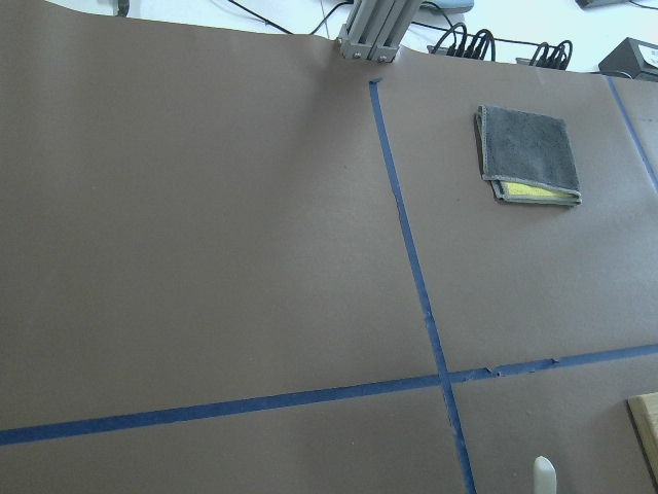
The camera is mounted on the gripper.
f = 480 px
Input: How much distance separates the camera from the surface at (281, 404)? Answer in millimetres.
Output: around 383 millimetres
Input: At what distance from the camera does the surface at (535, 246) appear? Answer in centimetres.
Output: around 53.0 centimetres
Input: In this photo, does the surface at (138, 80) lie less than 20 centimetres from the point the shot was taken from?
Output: no
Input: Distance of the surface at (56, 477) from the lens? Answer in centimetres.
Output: around 32.1 centimetres
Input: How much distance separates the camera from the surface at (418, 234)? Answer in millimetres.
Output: around 490 millimetres
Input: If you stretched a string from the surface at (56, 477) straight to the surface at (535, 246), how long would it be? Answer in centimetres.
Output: around 48.9 centimetres
